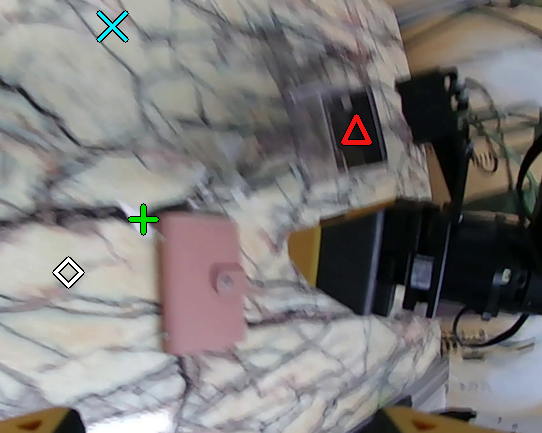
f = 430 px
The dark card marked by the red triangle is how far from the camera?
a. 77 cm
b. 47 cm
b
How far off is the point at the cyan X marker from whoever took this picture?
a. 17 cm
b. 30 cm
b
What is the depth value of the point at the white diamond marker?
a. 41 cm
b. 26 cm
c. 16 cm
b
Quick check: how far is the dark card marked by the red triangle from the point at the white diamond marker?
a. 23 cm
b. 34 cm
b
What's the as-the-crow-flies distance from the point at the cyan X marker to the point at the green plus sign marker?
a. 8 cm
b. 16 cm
b
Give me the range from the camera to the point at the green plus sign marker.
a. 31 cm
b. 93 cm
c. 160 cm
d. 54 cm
a
